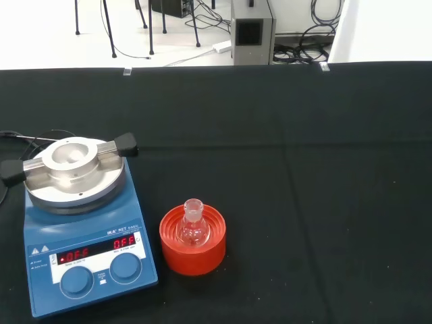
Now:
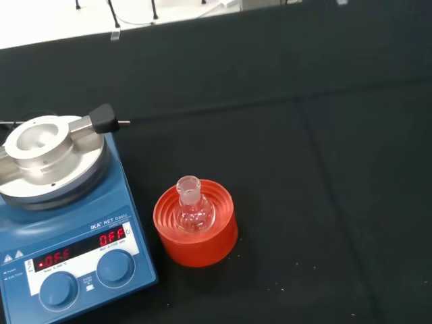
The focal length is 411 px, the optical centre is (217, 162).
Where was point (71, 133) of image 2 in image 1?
[98, 154]
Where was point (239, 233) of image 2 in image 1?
[226, 251]
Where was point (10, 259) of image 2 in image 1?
[37, 252]
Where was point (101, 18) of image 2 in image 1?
[100, 47]
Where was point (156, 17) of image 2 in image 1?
[152, 53]
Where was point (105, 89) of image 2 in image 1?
[117, 118]
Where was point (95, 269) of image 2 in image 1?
[108, 267]
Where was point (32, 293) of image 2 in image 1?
[54, 281]
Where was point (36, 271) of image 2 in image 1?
[58, 264]
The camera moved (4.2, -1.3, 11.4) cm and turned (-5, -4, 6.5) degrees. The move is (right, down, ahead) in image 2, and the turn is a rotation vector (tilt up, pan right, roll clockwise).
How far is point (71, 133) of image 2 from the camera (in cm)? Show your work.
Same point in image 1: (98, 154)
Lens distortion: small
With the camera's turn undone = (98, 154) rotated by (5, 4, -6.5) degrees = (126, 130)
Disparity in x = 126 - 71 = 55 px
Pixels from centre = 126 - 217 = -91 px
Depth = (focal length · move right - pixels from centre · move ahead) / disparity = (411 · 4.2 - (-91) · 11.4) / 55 = (1726.2 - (-1037.4)) / 55 = 2763.6 / 55 = 50.2 cm
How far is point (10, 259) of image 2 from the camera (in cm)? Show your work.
Same point in image 1: (37, 252)
Lens distortion: small
With the camera's turn undone = (37, 252) rotated by (5, 4, -6.5) degrees = (82, 230)
Disparity in x = 82 - 10 = 72 px
Pixels from centre = 82 - 217 = -135 px
Depth = (focal length · move right - pixels from centre · move ahead) / disparity = (411 · 4.2 - (-135) · 11.4) / 72 = (1726.2 - (-1539)) / 72 = 3265.2 / 72 = 45.3 cm
